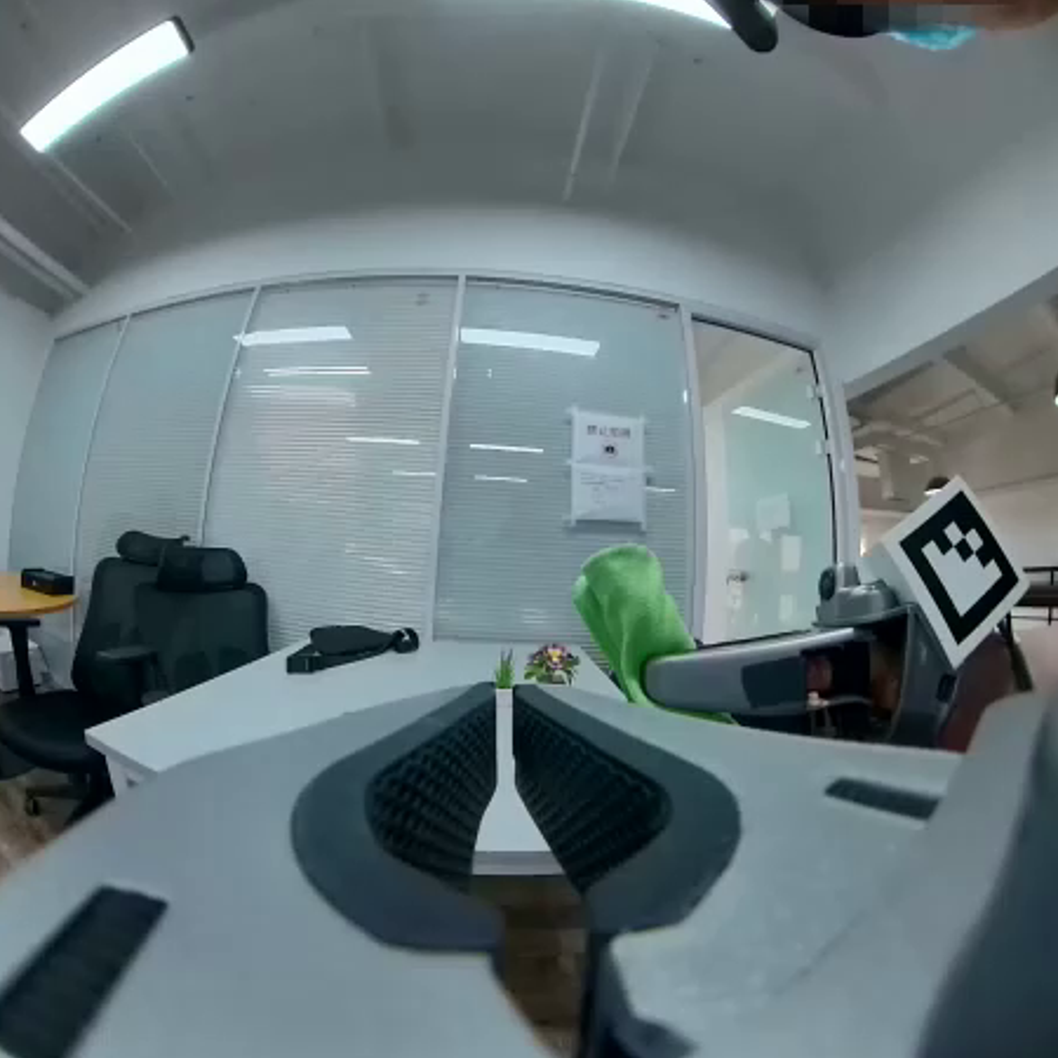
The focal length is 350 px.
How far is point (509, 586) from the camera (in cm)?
135.7
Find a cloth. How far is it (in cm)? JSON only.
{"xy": [626, 614], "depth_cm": 17.4}
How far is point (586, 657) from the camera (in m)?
1.14
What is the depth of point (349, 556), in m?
1.33
